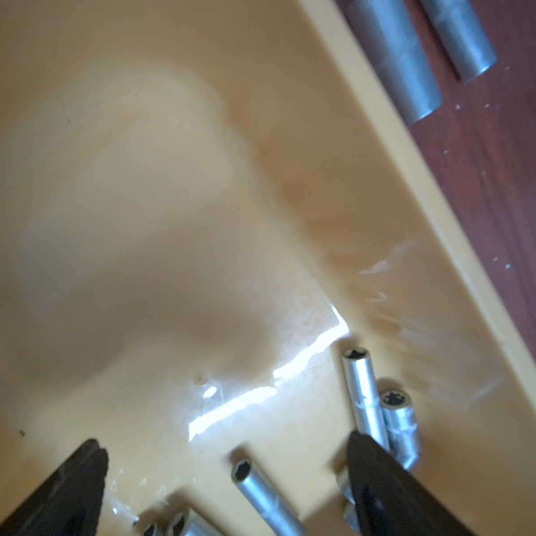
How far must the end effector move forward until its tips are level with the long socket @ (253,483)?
1.7 centimeters
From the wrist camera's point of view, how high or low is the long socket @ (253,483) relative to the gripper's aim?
Down by 4.8 centimeters
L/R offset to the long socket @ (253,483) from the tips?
Right by 1.0 centimeters
